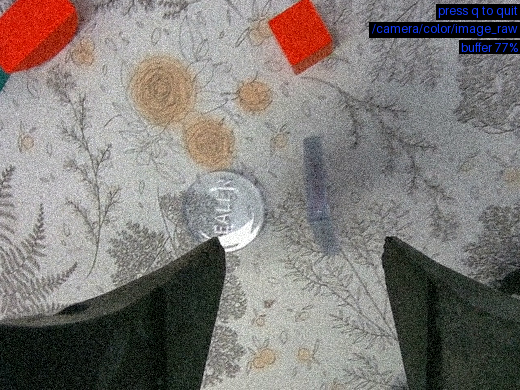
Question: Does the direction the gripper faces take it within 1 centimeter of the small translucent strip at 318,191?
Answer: No

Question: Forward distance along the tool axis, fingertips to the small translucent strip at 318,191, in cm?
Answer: About 5.4 centimeters

